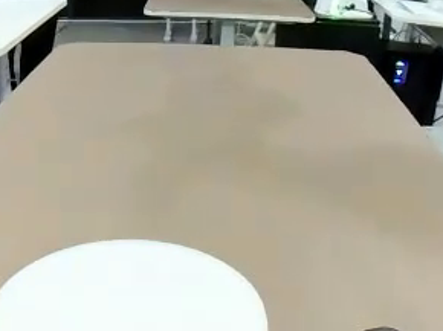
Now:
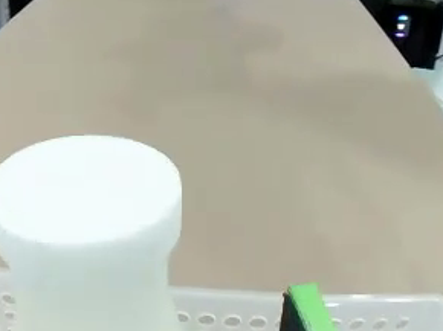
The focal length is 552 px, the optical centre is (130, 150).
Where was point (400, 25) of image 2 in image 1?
[398, 71]
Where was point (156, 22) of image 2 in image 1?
[165, 90]
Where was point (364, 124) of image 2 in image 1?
[387, 203]
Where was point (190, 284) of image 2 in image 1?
out of view
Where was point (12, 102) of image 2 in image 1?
[23, 186]
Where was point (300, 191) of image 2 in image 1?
[329, 284]
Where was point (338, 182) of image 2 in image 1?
[367, 272]
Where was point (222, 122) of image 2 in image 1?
[243, 207]
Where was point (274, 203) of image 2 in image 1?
[304, 300]
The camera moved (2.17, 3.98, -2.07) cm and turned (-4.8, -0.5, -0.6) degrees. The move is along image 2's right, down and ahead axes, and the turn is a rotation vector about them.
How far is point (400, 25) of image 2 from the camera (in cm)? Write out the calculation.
Match in image 1: (398, 71)
Lens distortion: too large to triangulate
Estimated depth: about 260.4 cm
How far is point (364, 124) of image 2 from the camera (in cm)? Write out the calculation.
Match in image 1: (387, 203)
Lens distortion: too large to triangulate
Estimated depth: about 53.7 cm
